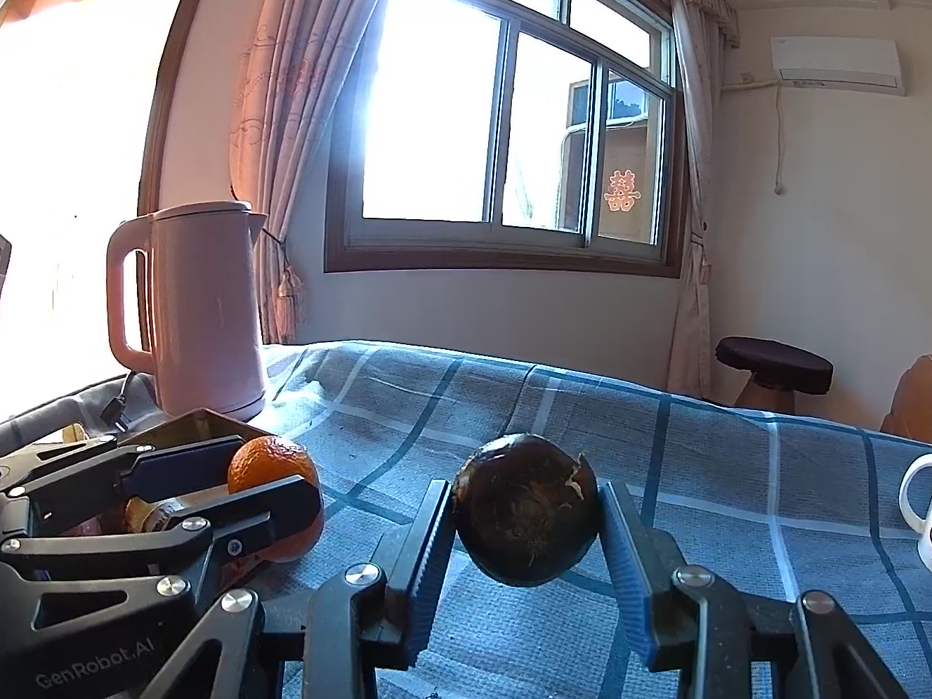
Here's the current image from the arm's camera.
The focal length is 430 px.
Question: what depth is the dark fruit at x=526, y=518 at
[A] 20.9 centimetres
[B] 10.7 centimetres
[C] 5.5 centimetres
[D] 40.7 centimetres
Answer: B

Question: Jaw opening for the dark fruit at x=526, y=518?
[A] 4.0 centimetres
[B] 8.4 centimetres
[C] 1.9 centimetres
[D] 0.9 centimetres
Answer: A

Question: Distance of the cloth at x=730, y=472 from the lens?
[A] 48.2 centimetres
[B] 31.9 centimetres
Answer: B

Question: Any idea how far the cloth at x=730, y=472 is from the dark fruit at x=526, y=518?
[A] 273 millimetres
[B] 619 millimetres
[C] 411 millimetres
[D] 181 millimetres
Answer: A

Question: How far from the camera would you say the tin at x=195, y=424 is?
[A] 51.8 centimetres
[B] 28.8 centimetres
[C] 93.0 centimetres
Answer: B

